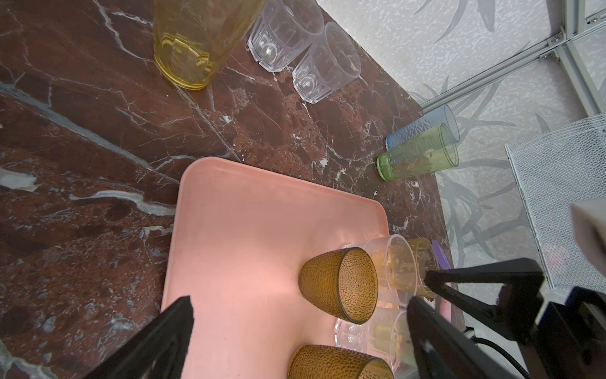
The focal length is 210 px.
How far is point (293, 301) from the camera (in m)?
0.27
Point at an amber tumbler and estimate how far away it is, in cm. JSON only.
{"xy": [318, 361], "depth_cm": 22.0}
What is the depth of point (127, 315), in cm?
17.3
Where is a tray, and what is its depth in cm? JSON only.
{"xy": [257, 220], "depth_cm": 26.4}
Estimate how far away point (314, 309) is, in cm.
28.8
